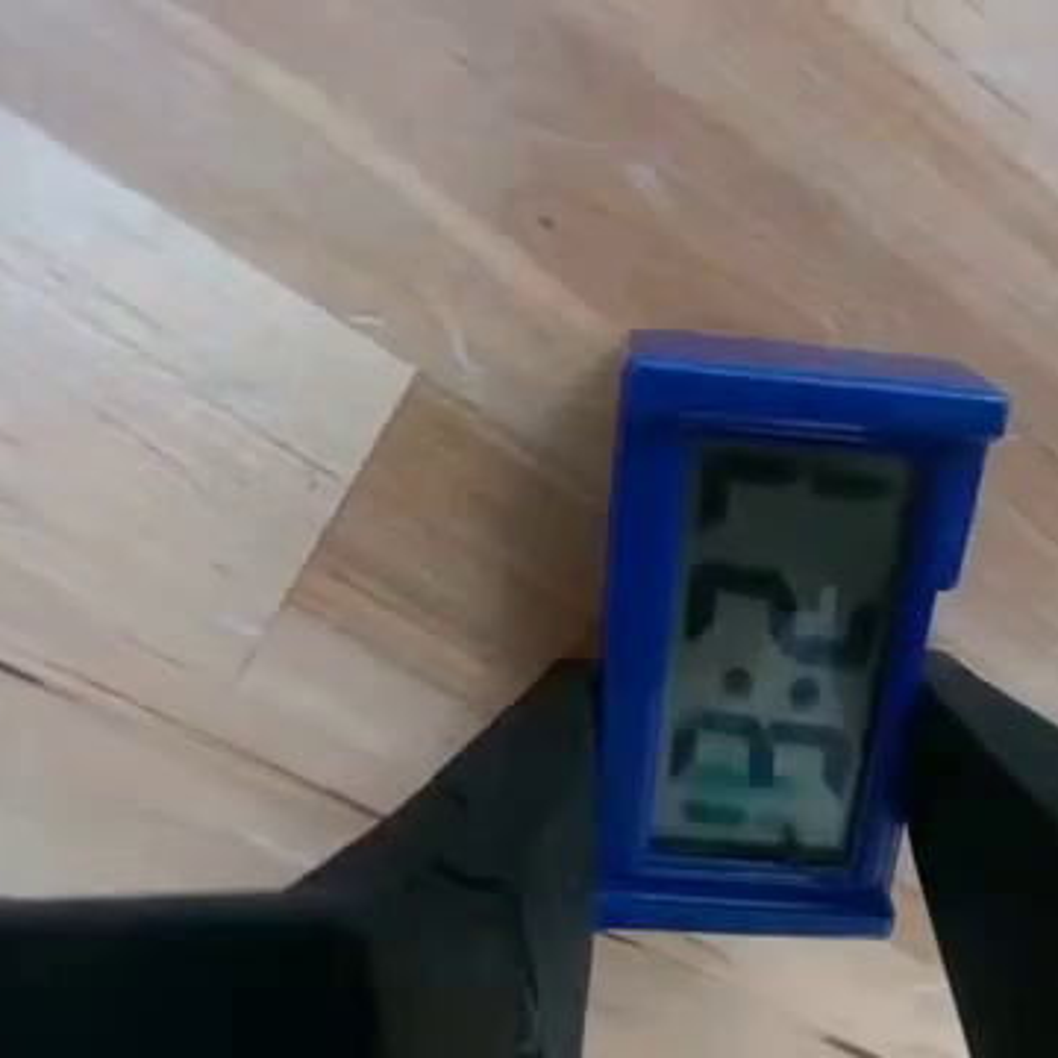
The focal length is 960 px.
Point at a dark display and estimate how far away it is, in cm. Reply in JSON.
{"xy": [780, 662], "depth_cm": 9.5}
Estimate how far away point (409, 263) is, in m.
0.093
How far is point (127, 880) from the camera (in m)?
0.116
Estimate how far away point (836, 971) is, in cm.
12.6
